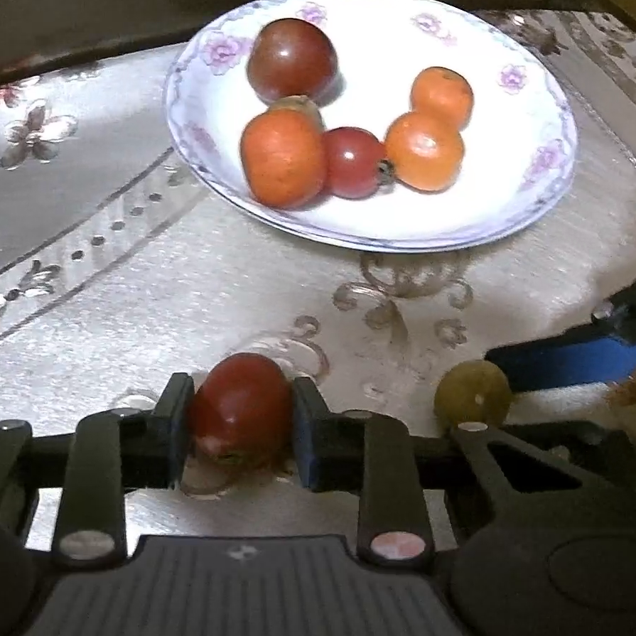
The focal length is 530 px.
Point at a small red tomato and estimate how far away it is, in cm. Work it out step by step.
Location: (354, 161)
Opposite edges: (352, 127), (357, 198)
Apparent size = sqrt((357 - 352)**2 + (198 - 127)**2) = 71 px
Physical size ~ 2.7 cm
Distance from the camera = focal length * physical size / apparent size = 530 * 2.7 / 71 = 20.2 cm
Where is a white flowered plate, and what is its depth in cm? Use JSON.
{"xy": [543, 170], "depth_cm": 18.5}
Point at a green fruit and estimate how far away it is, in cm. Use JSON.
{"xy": [472, 394], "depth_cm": 14.0}
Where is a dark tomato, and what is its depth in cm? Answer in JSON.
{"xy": [292, 60], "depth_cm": 21.6}
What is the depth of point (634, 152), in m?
0.221
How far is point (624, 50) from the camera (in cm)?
27.9
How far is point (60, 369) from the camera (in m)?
0.178
